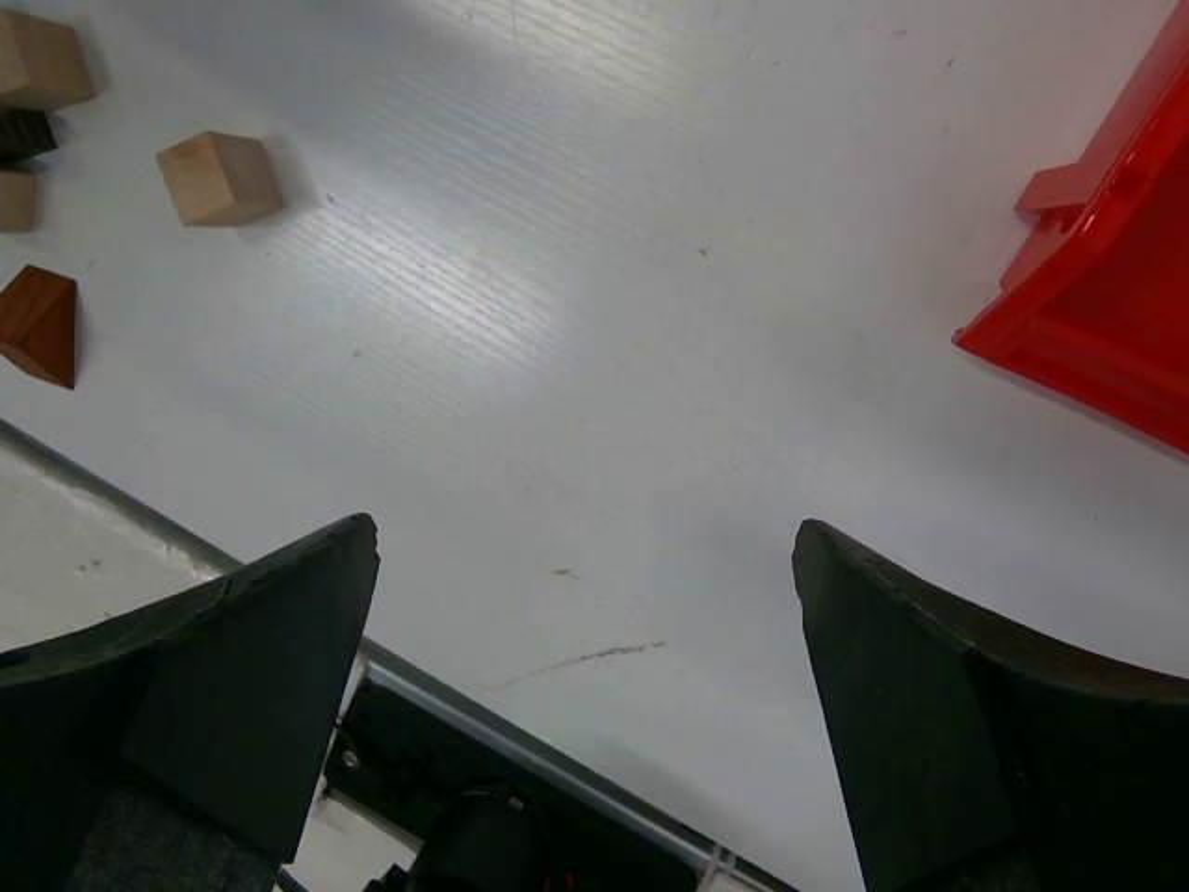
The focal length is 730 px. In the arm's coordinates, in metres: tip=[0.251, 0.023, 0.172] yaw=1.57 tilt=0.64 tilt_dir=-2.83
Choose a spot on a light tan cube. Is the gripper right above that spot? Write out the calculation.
Light tan cube: pixel (220, 181)
Spot straight below the gripper: (689, 384)
Error right in the picture ≈ -0.187 m
Error up in the picture ≈ 0.081 m
Picture right, in the arm's axes = (cos(yaw), sin(yaw)) = (cos(1.57), sin(1.57)) = (0.001, 1.000)
Picture up, in the arm's axes = (-sin(yaw), cos(yaw)) = (-1.000, 0.001)
Move = error right · picture right + error up · picture up = -0.187 · (0.001, 1.000) + 0.081 · (-1.000, 0.001) = (-0.081, -0.187) m
Target = tip + move = (0.251, 0.023) + (-0.081, -0.187) = (0.170, -0.164) m
Length of the move = √((-0.081)² + (-0.187)²) = 0.204 m
Lined up (within 0.02 m)? 0.204 ≥ 0.02, so no
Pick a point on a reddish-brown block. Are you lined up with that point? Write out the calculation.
Reddish-brown block: pixel (39, 301)
Spot straight below the gripper: (689, 384)
Error right in the picture ≈ -0.314 m
Error up in the picture ≈ 0.030 m
Picture right, in the arm's axes = (cos(yaw), sin(yaw)) = (cos(1.57), sin(1.57)) = (0.001, 1.000)
Picture up, in the arm's axes = (-sin(yaw), cos(yaw)) = (-1.000, 0.001)
Move = error right · picture right + error up · picture up = -0.314 · (0.001, 1.000) + 0.030 · (-1.000, 0.001) = (-0.030, -0.314) m
Target = tip + move = (0.251, 0.023) + (-0.030, -0.314) = (0.221, -0.291) m
Length of the move = √((-0.030)² + (-0.314)²) = 0.315 m
Lined up (within 0.02 m)? 0.315 ≥ 0.02, so no
